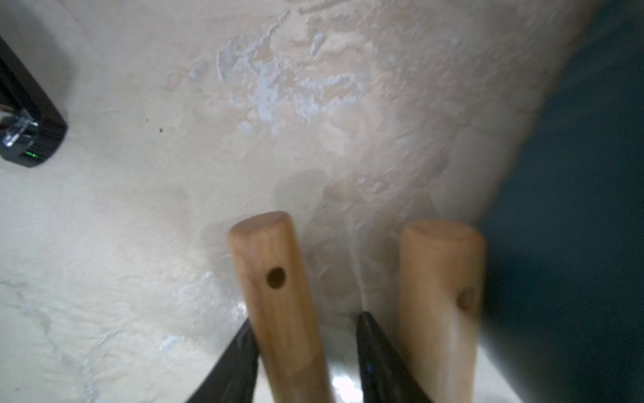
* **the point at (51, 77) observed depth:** 11cm
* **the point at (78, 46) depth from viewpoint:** 11cm
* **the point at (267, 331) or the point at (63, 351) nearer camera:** the point at (267, 331)
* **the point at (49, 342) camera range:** 11cm
